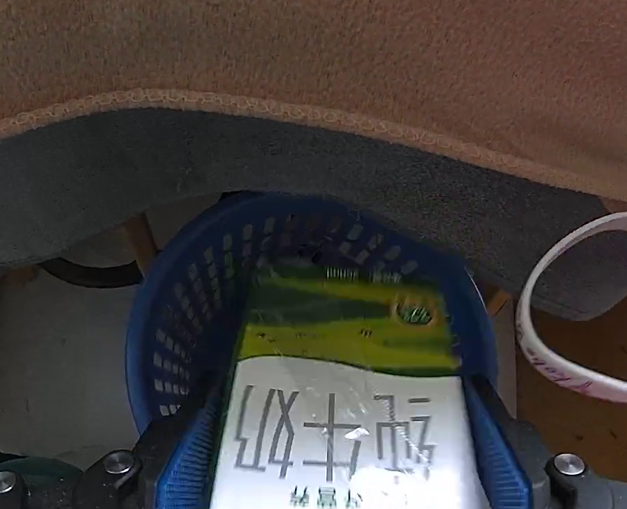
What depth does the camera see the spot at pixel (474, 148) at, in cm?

Depth: 11.0 cm.

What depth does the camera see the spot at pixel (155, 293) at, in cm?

Depth: 25.7 cm.

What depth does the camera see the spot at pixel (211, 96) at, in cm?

Depth: 9.3 cm.

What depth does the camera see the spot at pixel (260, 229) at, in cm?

Depth: 32.7 cm.

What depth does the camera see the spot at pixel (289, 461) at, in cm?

Depth: 8.0 cm.

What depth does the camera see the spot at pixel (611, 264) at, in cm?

Depth: 19.5 cm.

